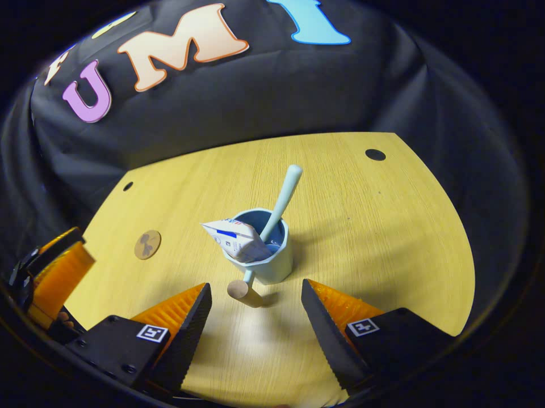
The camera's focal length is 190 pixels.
Prompt: Distance of pixel (224, 262) from the lens? (in centimeters)
Response: About 29.3 cm.

Prompt: Between pixel (205, 216) and pixel (297, 328), which is nearer the lens?
Response: That's pixel (297, 328).

Prompt: ok so pixel (211, 76) and pixel (292, 318), which one is further away from the camera in this shot
Response: Pixel (211, 76) is the more distant one.

Prompt: Of pixel (228, 75) and pixel (314, 268), which is a longer way from the camera?
Response: It's pixel (228, 75).

Prompt: Pixel (228, 75) from pixel (292, 318), distance? (in centimeters)
Response: Looks like 63.3 cm.

